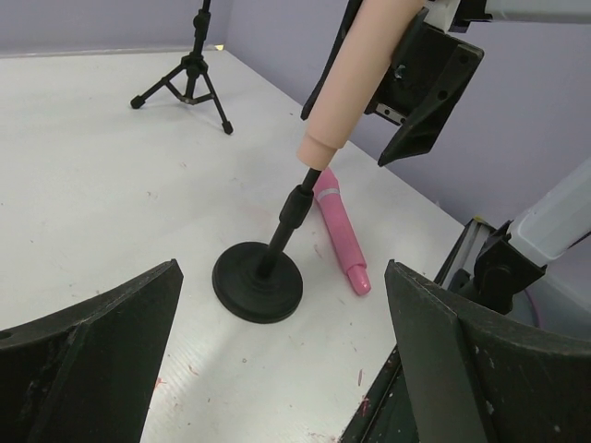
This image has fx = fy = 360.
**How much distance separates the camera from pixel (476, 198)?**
0.748 m

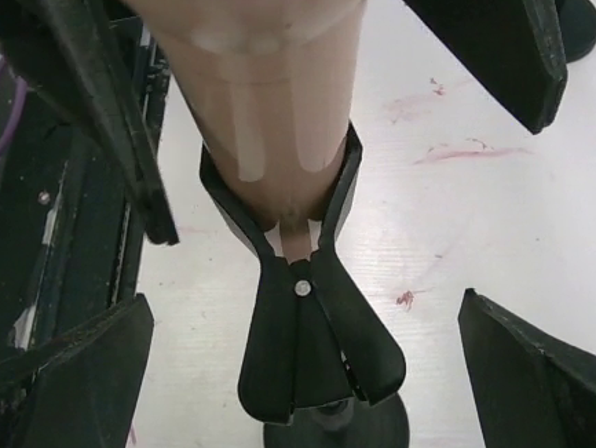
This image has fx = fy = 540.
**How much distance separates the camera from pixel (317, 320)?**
0.126 m

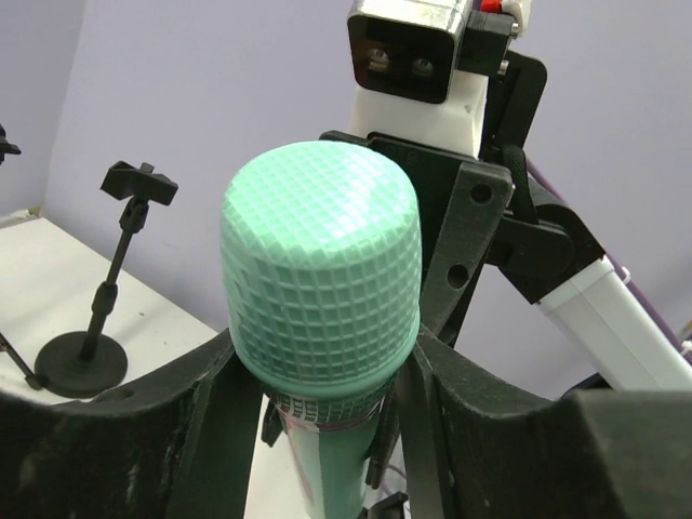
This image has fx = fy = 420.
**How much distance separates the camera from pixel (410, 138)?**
0.182 m

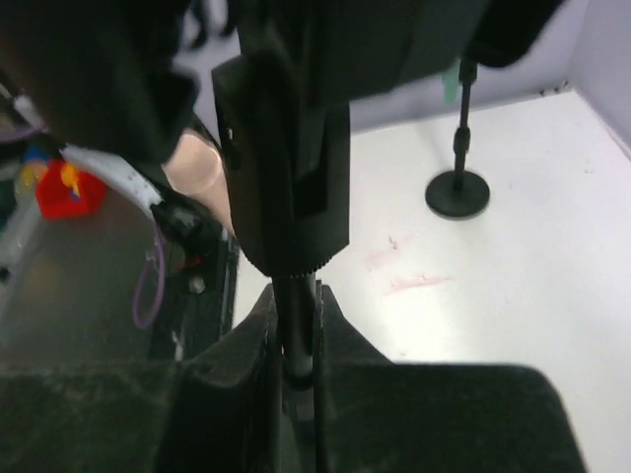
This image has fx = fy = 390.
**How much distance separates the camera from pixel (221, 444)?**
0.054 m

